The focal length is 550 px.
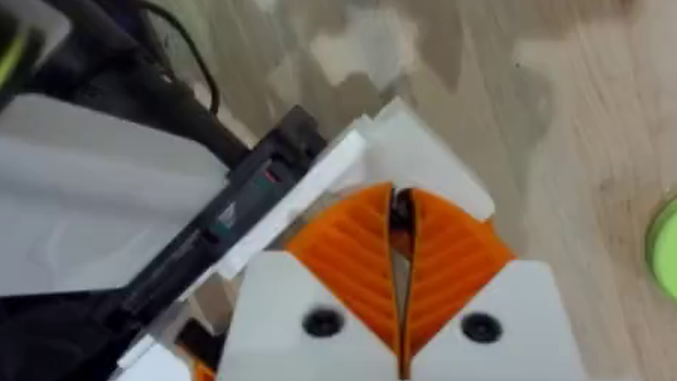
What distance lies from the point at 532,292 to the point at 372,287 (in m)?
0.045

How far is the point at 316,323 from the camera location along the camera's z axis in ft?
0.472

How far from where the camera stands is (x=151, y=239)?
18.2cm

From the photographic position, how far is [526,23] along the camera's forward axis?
0.321 m

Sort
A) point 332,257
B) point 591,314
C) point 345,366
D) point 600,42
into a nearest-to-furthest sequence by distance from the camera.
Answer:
point 345,366 → point 332,257 → point 600,42 → point 591,314

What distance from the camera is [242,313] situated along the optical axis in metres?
0.143

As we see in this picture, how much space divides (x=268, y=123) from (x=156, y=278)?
0.621ft

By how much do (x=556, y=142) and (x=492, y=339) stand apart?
9.42 inches

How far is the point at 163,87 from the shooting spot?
199 mm

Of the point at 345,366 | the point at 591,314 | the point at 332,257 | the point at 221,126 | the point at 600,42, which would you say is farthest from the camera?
the point at 591,314

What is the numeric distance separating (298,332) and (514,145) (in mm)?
254

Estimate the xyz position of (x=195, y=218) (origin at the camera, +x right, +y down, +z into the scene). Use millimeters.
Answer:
(-48, 9, 189)

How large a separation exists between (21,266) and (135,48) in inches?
3.44

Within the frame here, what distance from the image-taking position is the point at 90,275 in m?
0.177

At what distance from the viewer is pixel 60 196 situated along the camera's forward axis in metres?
0.139

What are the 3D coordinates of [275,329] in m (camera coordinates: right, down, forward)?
(-0.015, 0.034, 0.138)

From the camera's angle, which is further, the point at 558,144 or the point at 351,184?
the point at 558,144

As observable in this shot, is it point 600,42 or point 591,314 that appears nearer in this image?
point 600,42

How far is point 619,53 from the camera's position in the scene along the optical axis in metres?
0.317

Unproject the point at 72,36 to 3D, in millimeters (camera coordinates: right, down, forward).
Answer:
(-88, -52, 189)

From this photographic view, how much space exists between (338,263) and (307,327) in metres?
0.027

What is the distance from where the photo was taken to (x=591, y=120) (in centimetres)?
33.4

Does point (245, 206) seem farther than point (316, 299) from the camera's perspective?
Yes
